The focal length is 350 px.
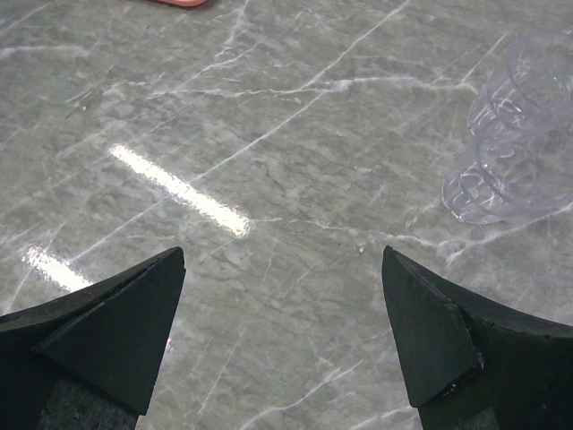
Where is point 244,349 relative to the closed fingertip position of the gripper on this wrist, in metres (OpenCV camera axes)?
(-0.039, 0.105, 0.168)

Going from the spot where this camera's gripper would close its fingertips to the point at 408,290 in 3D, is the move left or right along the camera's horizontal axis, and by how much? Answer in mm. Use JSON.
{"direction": "right", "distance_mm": 42}

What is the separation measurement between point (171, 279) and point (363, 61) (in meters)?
0.354

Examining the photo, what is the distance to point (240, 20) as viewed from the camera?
0.411m

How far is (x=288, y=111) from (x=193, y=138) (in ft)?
0.344

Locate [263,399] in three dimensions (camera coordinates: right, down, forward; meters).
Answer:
(-0.026, 0.163, 0.307)

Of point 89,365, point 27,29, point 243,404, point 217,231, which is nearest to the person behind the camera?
point 89,365

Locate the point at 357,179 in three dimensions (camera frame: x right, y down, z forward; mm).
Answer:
(66, -34, 362)

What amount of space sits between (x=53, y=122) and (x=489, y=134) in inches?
18.47

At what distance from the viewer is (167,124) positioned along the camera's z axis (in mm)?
374

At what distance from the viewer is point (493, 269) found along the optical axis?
1.116ft

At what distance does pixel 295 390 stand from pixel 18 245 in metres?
0.297

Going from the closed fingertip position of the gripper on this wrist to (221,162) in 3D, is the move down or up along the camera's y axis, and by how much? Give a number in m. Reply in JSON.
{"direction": "up", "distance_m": 0.071}

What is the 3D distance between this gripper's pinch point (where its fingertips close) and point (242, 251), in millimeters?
197

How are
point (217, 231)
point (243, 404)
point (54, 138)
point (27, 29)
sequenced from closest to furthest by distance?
point (243, 404) < point (217, 231) < point (54, 138) < point (27, 29)

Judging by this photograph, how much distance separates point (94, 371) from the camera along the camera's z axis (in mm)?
84

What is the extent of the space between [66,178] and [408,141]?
0.357 metres

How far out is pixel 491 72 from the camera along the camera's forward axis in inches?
15.73

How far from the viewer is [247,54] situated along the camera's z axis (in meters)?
0.399

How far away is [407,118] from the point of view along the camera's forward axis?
0.381 metres

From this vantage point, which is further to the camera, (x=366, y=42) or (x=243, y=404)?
(x=366, y=42)

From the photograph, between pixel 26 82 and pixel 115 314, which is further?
pixel 26 82

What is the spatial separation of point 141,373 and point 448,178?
0.341m

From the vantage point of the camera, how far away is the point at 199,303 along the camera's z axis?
1.072 ft

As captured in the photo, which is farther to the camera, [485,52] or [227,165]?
[485,52]

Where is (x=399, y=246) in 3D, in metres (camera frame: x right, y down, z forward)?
(0.104, 0.033, 0.344)

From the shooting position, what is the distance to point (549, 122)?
384mm
